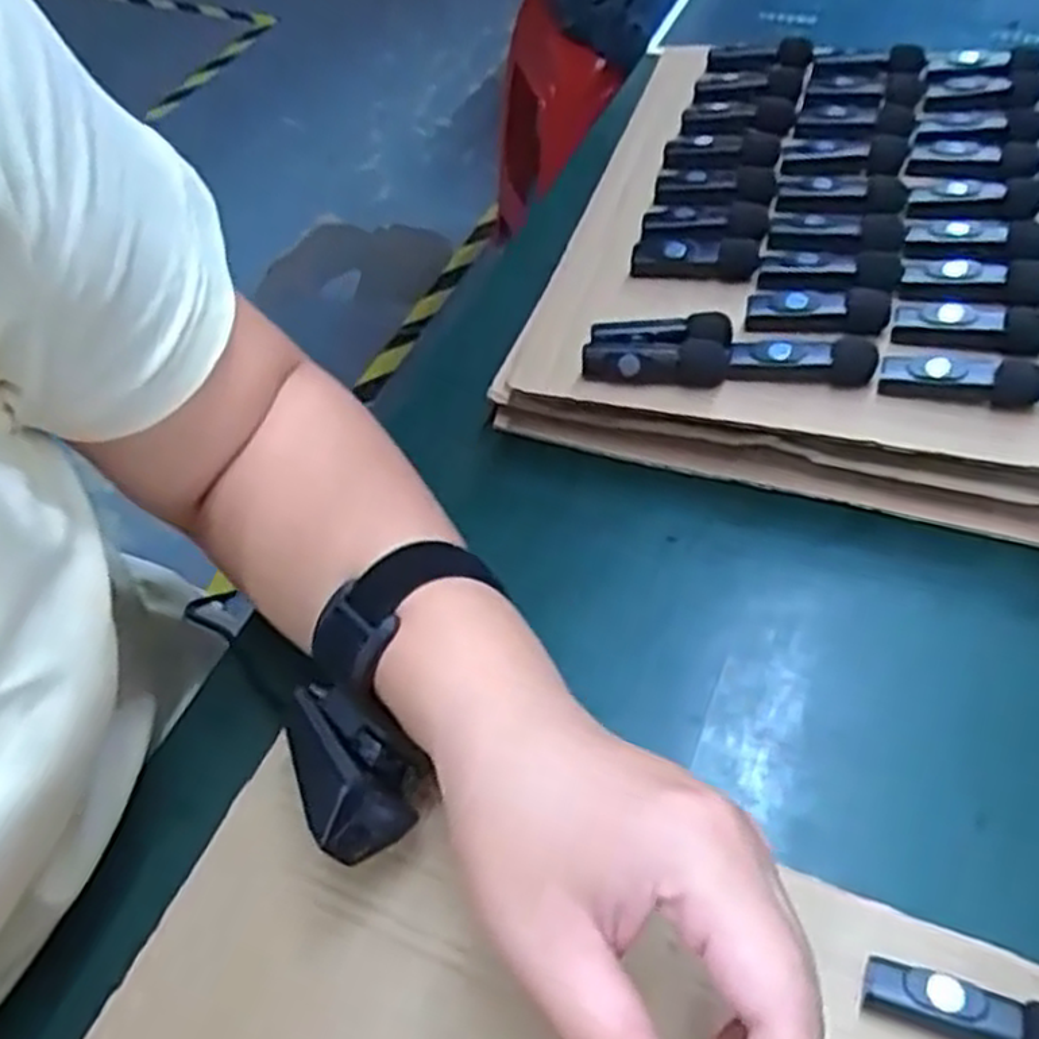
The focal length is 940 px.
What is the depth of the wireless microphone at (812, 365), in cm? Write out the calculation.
Edge pixels: (728, 361), (878, 361)
Actual span parallel to the image plane: about 6.7 cm
Span in the image = 878 - 728 = 150 px
Depth = focal length * actual span / span in the image = 940 * 6.7 / 150 = 42.0 cm
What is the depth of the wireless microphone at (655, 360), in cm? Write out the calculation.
Edge pixels: (581, 363), (728, 363)
Actual span parallel to the image plane: about 6.8 cm
Span in the image = 728 - 581 = 147 px
Depth = focal length * actual span / span in the image = 940 * 6.8 / 147 = 43.5 cm
